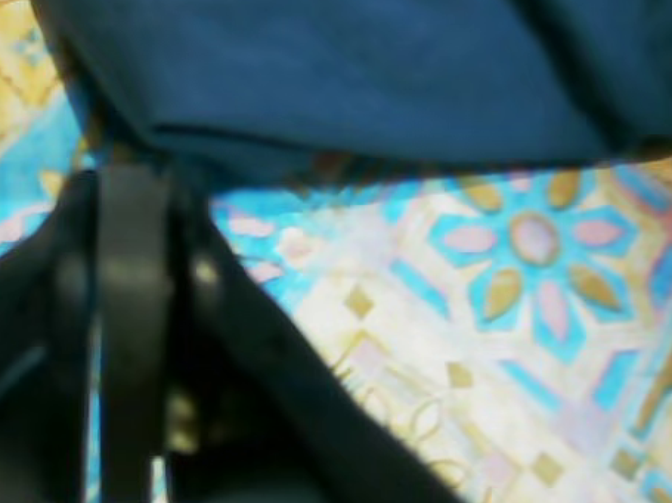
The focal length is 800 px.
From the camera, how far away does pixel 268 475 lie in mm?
79

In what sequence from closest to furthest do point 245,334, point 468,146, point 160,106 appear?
point 245,334, point 160,106, point 468,146

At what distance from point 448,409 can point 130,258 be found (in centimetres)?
15.4

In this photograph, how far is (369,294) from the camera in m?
0.23

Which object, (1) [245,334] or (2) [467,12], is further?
(2) [467,12]

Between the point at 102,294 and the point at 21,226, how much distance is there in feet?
0.41

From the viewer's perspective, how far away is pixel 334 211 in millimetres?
238

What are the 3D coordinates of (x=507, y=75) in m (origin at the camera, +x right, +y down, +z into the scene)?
(0.049, -0.053, 0.264)

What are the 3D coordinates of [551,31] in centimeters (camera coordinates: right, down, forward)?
(6.2, -6.7, 27.1)

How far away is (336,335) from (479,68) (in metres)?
0.10

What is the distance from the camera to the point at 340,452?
73 mm

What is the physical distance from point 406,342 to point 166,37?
106mm

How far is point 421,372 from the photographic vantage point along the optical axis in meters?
0.23

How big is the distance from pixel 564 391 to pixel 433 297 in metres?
0.04

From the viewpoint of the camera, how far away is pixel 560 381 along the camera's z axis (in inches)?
9.62

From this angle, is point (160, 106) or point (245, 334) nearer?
point (245, 334)

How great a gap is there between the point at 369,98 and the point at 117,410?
16.7 cm

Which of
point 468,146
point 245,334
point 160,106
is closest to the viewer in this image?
point 245,334

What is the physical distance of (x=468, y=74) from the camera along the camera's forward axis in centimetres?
25.9

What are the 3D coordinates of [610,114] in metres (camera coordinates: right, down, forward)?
(0.079, -0.041, 0.273)

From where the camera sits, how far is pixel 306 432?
0.240 ft

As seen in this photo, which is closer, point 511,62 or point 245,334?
point 245,334

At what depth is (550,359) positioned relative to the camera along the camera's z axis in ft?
0.81
